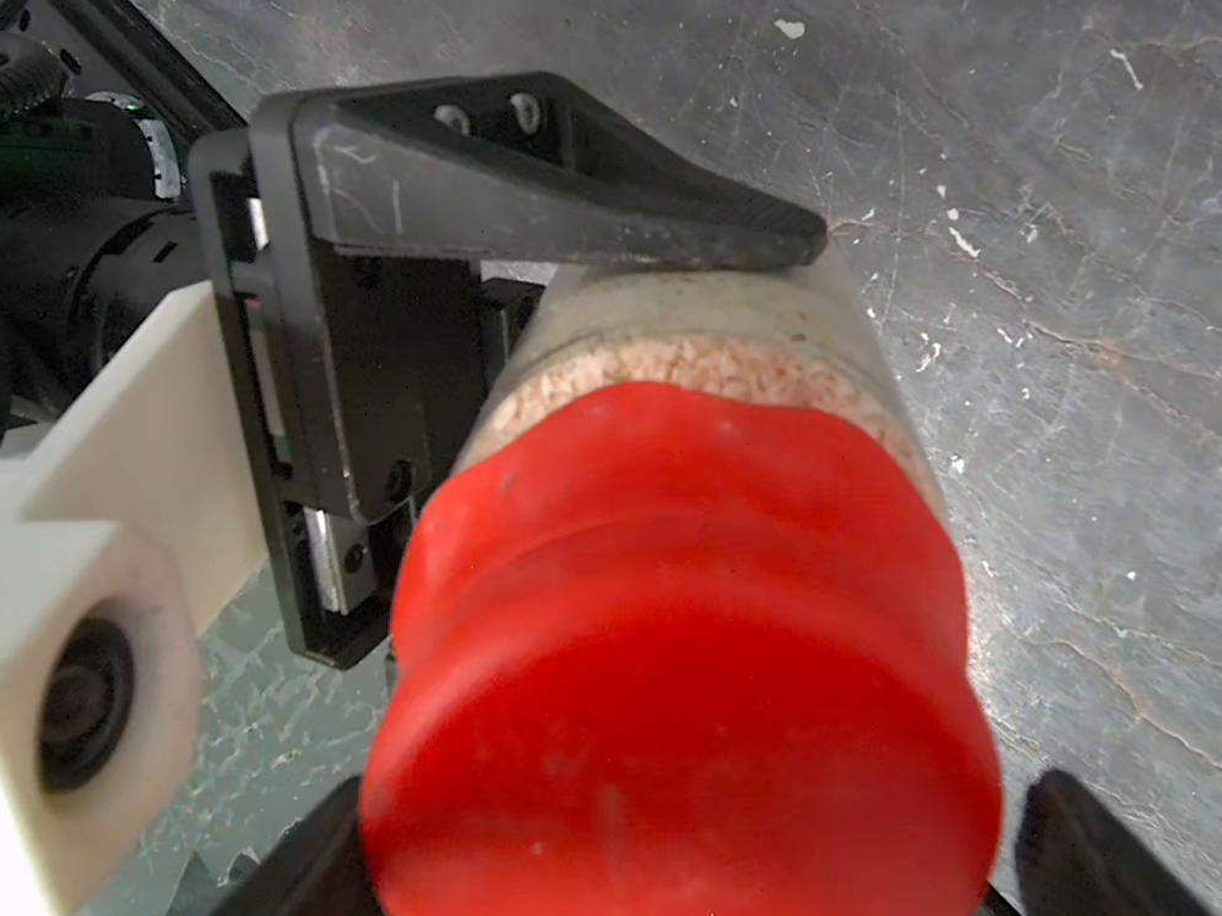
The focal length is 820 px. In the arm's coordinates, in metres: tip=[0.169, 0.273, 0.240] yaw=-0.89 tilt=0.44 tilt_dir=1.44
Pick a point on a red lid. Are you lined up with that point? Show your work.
Red lid: pixel (678, 761)
Where the gripper would land: (715, 816)
Gap right in the image ≈ 0.003 m
Gap up in the image ≈ 0.020 m
Image right, in the arm's axes = (cos(yaw), sin(yaw)) = (cos(-0.89), sin(-0.89)) = (0.629, -0.777)
Image up, in the arm's axes = (-sin(yaw), cos(yaw)) = (0.777, 0.629)
Move = gap right × image right + gap up × image up = 0.003 × (0.629, -0.777) + 0.020 × (0.777, 0.629) = (0.017, 0.010) m
New position = tip + move = (0.169, 0.273) + (0.017, 0.010) = (0.186, 0.283) m
Length of the move = √(0.017² + 0.010²) = 0.01972 m
Lined up (within 0.02 m)? 0.01972 < 0.02, so yes
